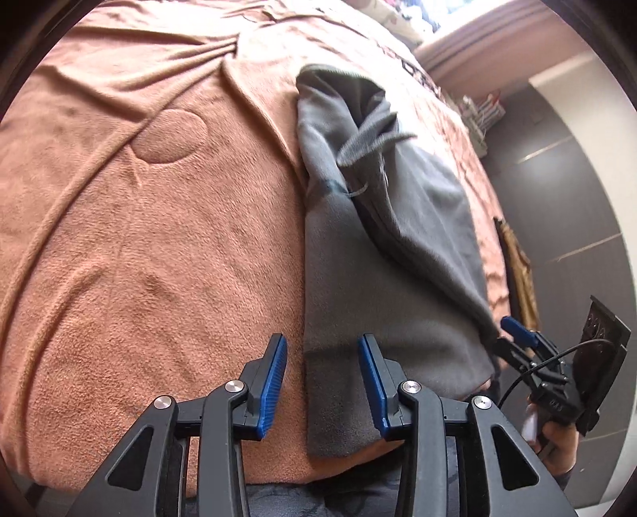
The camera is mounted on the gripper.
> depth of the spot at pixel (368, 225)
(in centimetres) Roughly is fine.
15
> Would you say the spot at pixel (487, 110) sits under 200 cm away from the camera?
Yep.
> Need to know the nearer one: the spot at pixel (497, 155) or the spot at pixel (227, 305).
spot at pixel (227, 305)
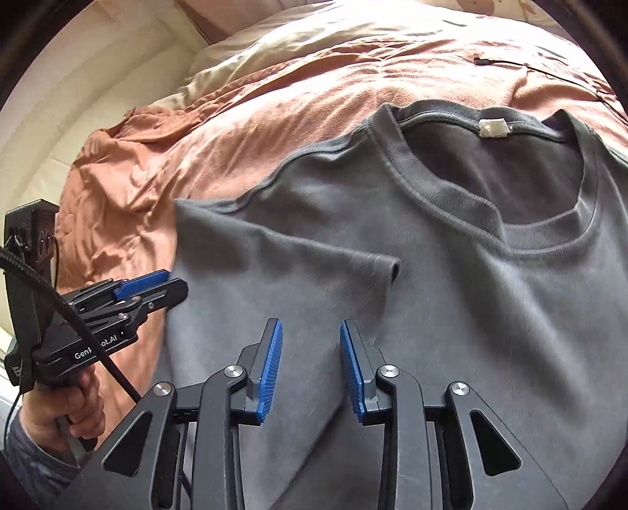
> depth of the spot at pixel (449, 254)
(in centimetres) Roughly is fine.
11
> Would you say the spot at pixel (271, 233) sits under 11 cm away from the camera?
Nope.
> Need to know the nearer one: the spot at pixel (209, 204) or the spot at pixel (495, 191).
spot at pixel (495, 191)
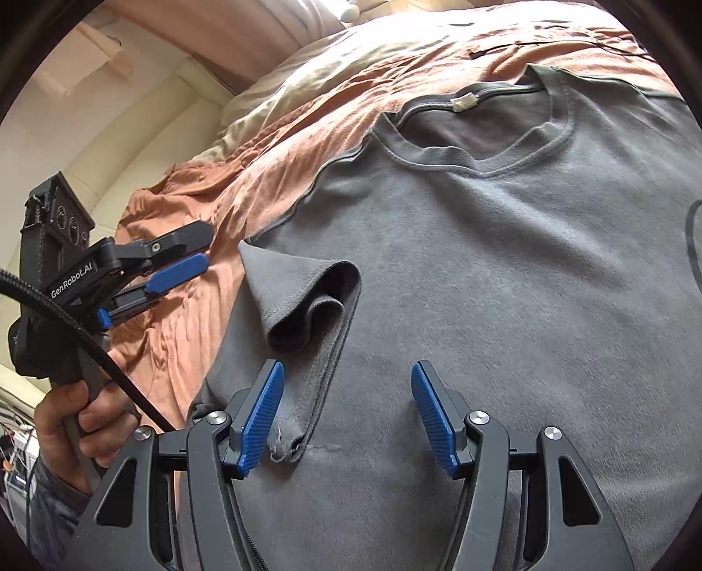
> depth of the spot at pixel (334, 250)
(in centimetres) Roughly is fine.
22
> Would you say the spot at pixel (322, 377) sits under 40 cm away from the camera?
Yep.
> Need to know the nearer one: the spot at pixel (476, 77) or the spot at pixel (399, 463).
spot at pixel (399, 463)
